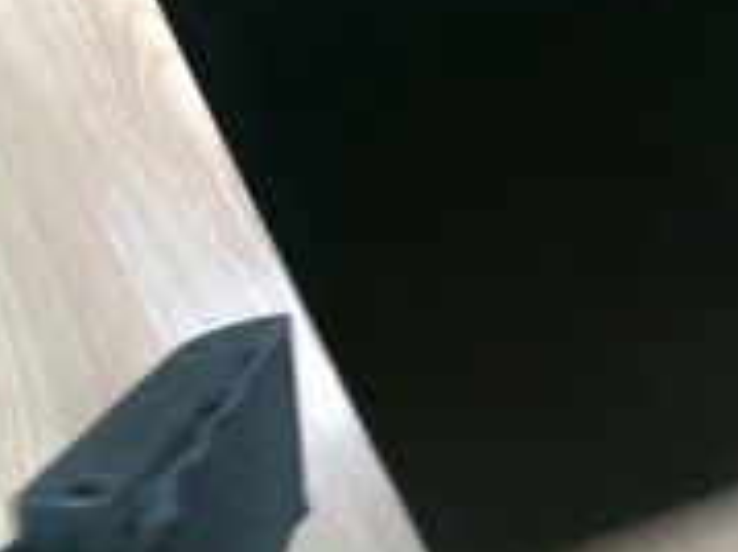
What depth would a depth sensor at the camera report for pixel [39, 414]? (Unit: cm) 19.9 centimetres from the camera.
What depth would a depth sensor at the camera report for pixel [237, 471]? (Unit: cm) 8.5 centimetres from the camera.
What depth would a depth sensor at the camera report for pixel [133, 203]? (Unit: cm) 24.1 centimetres from the camera.
